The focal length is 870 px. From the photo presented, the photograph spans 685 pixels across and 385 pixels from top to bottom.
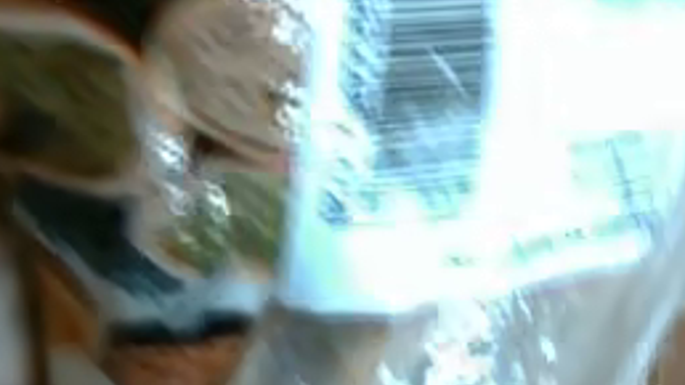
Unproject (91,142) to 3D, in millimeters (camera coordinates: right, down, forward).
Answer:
(-21, -4, 75)

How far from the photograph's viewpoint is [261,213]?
0.083 meters

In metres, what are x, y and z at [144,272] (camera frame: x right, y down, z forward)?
(-0.019, 0.008, 0.084)

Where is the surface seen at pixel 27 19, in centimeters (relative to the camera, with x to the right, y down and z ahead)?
(-2.4, -1.3, 7.0)

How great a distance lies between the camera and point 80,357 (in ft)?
0.310

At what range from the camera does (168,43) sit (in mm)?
73

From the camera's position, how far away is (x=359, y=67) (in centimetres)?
8.1

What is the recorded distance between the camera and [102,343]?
0.300 feet

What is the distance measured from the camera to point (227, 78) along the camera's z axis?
0.248ft

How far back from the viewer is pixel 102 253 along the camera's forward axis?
0.081m

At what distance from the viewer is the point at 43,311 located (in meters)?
0.094

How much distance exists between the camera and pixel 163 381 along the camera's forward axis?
0.096 metres
